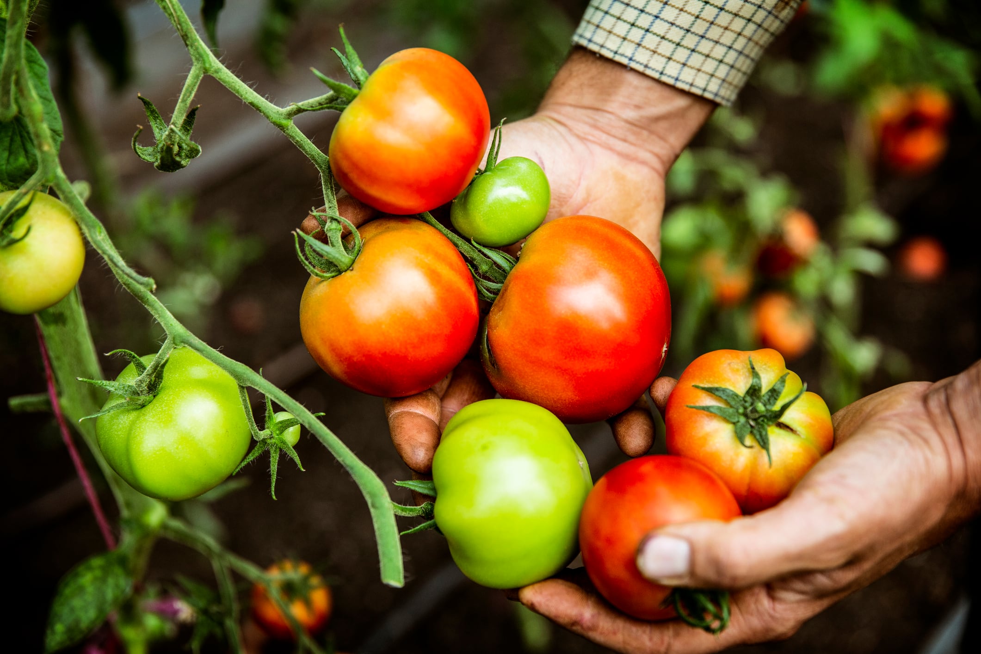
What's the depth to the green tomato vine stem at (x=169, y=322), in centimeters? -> 28.4 cm
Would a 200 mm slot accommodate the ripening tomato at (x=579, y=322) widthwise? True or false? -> true
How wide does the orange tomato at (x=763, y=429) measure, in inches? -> 2.3 in
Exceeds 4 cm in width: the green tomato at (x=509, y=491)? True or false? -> true
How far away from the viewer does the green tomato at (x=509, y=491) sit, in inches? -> 11.6 in
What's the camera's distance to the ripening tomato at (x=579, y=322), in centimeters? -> 32.4 cm
